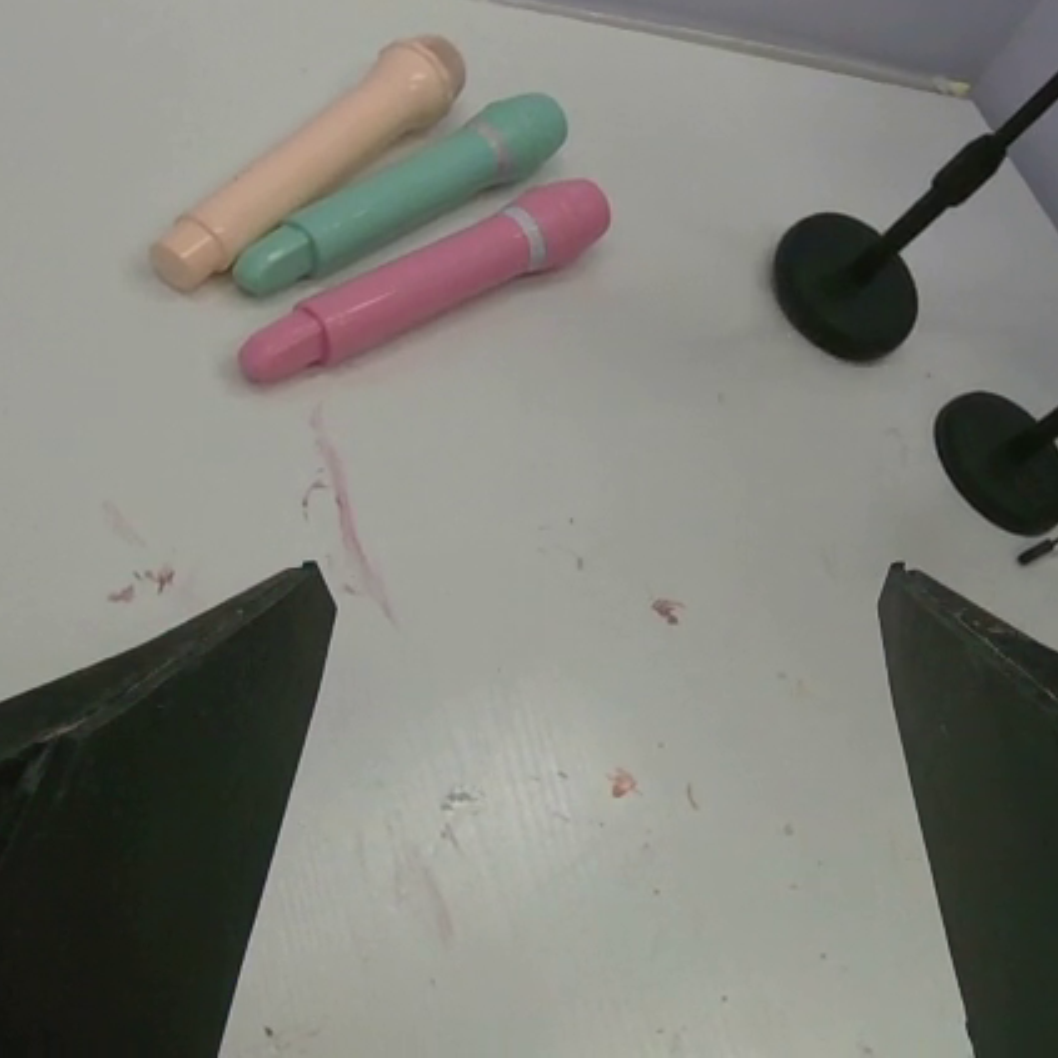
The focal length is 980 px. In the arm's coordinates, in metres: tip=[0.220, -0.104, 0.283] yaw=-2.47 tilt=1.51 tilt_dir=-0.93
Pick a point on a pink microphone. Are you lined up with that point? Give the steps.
Pink microphone: at (546, 231)
Where the gripper would land if lowered vertically: (294, 929)
Error right in the picture: about 0.056 m
Error up in the picture: about 0.353 m
Picture right, in the arm's axes = (cos(yaw), sin(yaw)) = (cos(-2.47), sin(-2.47)) = (-0.783, -0.622)
Picture up, in the arm's axes = (-sin(yaw), cos(yaw)) = (0.622, -0.783)
Move = error right * picture right + error up * picture up = 0.056 * (-0.783, -0.622) + 0.353 * (0.622, -0.783) = (0.176, -0.311) m
Target = tip + move = (0.220, -0.104) + (0.176, -0.311) = (0.396, -0.415) m
Distance to move = sqrt(0.176^2 + (-0.311)^2) = 0.357 m
Lined up (within 0.02 m)? 0.357 >= 0.02, so no
